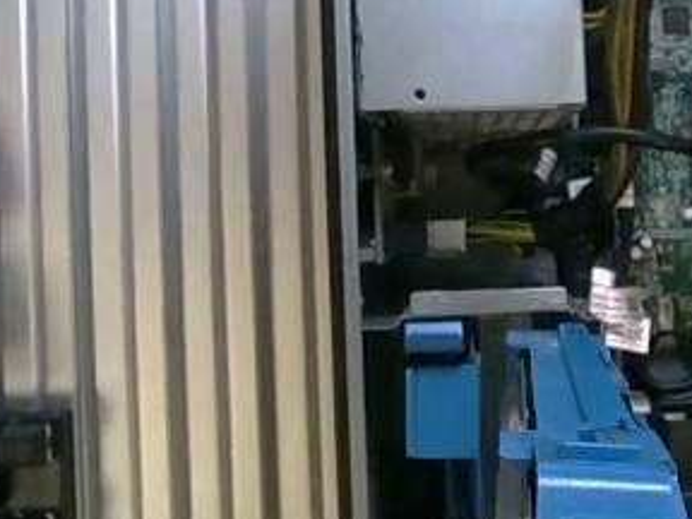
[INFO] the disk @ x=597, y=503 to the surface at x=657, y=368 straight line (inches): 12.5
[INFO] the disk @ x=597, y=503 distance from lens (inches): 4.0
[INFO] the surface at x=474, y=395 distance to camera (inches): 10.6
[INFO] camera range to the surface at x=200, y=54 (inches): 17.3
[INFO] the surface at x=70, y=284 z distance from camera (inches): 17.8
